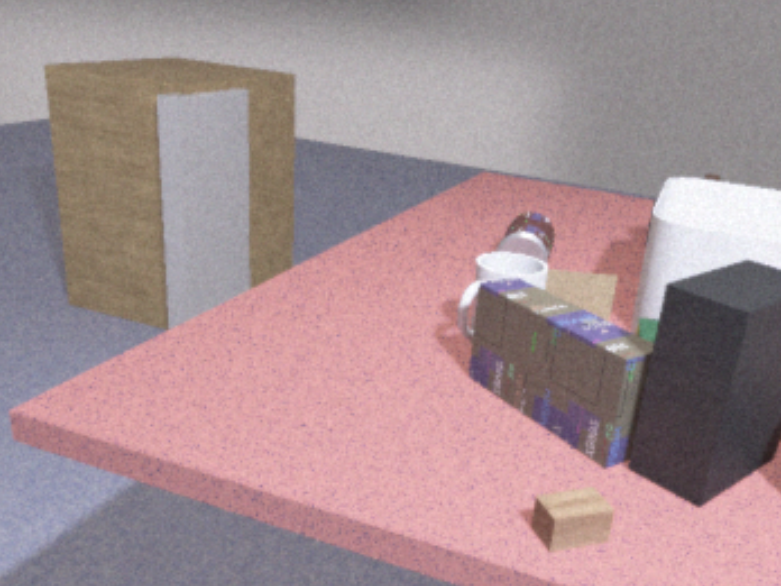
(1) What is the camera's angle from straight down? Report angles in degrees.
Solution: 70 degrees.
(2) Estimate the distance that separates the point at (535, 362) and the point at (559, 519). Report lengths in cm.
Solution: 18.5 centimeters.
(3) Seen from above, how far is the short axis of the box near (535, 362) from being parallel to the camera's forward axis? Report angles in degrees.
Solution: 58 degrees.
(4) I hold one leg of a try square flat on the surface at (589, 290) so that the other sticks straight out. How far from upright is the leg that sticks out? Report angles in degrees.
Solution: 90 degrees.
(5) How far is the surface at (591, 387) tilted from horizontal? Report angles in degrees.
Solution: 90 degrees.
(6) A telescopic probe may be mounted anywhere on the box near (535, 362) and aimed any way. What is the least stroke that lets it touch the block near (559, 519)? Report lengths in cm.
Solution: 7.0 centimeters.
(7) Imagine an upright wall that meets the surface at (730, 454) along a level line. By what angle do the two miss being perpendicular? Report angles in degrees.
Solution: 90 degrees.
